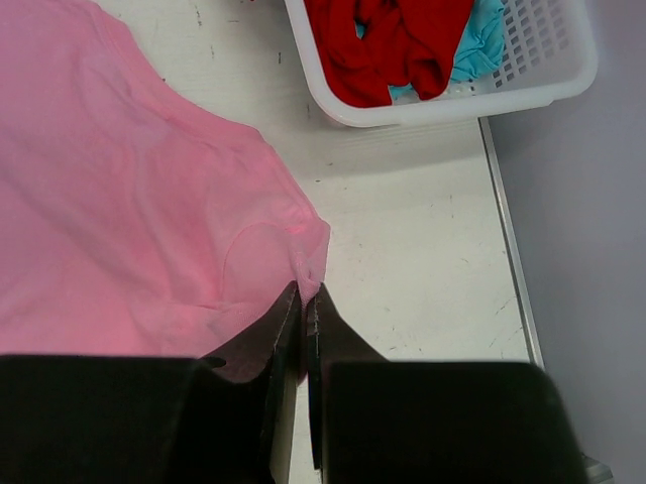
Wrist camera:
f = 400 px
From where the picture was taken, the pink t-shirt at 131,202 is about 0.336 metres away.
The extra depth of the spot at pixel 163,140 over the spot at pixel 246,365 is 0.274 metres.
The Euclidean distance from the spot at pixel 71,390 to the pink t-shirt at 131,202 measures 0.339 metres.
